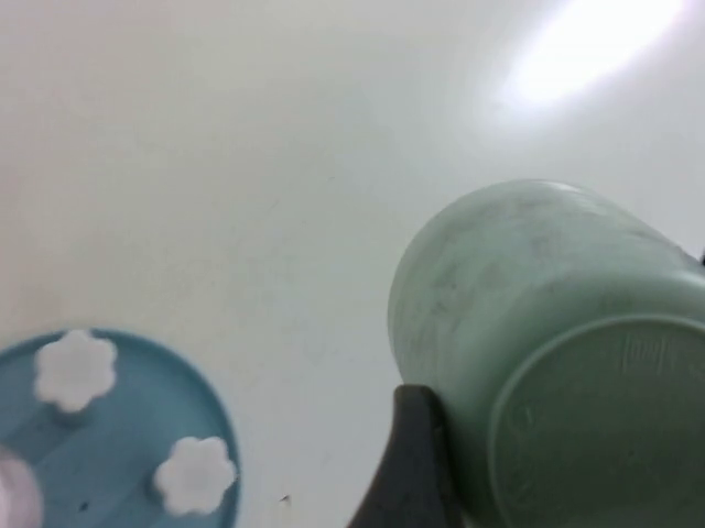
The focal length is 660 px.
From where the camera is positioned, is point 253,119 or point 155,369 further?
point 253,119

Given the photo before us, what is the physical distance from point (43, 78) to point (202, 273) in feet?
0.582

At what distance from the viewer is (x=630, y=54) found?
0.699 meters

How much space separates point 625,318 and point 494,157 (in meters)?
0.516

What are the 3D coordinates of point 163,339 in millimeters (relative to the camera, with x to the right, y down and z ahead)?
(-123, 44, 443)

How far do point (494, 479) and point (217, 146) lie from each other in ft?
1.446

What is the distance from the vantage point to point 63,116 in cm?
46.9

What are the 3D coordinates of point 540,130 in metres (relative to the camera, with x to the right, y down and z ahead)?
(0.178, -0.133, 0.621)

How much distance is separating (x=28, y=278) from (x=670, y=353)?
0.414 m

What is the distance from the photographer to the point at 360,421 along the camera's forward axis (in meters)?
0.473

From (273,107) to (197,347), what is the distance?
204mm

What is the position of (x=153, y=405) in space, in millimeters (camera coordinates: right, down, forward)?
(-123, 84, 424)

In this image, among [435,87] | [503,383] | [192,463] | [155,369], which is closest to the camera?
[503,383]

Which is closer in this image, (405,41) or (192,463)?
(192,463)

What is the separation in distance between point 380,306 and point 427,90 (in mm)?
209

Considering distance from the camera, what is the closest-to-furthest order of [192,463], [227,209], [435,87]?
1. [192,463]
2. [227,209]
3. [435,87]

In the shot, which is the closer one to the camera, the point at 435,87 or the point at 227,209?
the point at 227,209

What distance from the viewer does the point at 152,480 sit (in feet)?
1.346

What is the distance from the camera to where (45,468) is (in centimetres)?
39.5

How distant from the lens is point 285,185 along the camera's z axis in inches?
20.16

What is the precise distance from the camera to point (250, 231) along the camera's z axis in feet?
1.607

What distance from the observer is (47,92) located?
1.542ft

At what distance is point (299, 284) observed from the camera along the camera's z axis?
49.0cm
